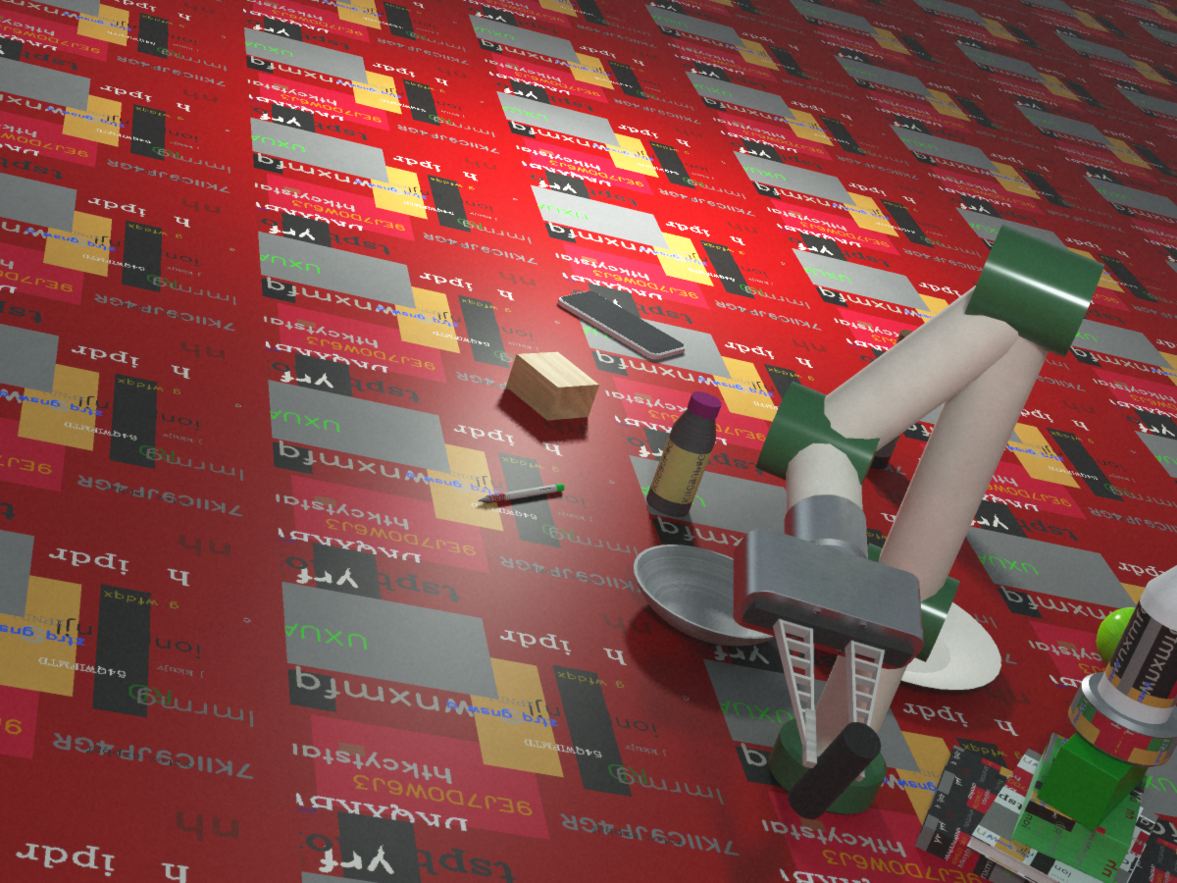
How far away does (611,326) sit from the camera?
8.129 ft

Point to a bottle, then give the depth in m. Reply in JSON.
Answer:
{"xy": [685, 456], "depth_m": 2.087}

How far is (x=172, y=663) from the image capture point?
163.4cm

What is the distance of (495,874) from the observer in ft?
5.014

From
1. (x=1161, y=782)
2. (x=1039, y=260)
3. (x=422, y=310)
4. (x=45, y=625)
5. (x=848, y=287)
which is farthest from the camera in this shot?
(x=848, y=287)

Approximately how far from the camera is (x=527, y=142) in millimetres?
3000

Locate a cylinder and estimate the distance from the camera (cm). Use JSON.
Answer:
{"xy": [835, 770], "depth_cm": 138.3}

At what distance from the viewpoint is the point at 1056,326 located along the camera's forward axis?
1.489 meters

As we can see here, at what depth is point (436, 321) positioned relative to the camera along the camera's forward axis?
2358 millimetres

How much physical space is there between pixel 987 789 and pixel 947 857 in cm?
9.9

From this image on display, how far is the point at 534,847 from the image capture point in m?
1.571

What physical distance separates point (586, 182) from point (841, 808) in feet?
4.493

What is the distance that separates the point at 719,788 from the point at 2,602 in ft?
1.847

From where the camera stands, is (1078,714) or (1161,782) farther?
(1161,782)

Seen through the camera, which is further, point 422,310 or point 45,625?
point 422,310

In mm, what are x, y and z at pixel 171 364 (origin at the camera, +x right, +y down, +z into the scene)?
(-392, -72, 2071)

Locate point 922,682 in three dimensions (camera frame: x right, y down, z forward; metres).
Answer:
(0.294, 0.212, 1.939)

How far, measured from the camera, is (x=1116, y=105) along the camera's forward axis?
14.367 feet

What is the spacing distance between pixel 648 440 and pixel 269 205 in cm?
56.0
